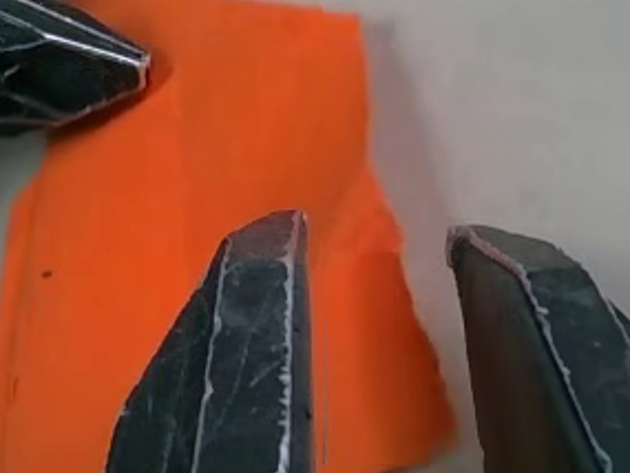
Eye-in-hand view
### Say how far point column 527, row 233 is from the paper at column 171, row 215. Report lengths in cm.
~6 cm

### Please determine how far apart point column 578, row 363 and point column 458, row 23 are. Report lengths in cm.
~8 cm

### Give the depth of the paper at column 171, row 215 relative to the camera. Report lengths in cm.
~15 cm

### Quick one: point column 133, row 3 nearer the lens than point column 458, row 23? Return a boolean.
False

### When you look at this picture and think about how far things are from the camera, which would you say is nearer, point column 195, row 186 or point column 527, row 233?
Point column 527, row 233

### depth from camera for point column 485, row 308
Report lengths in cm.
~9 cm

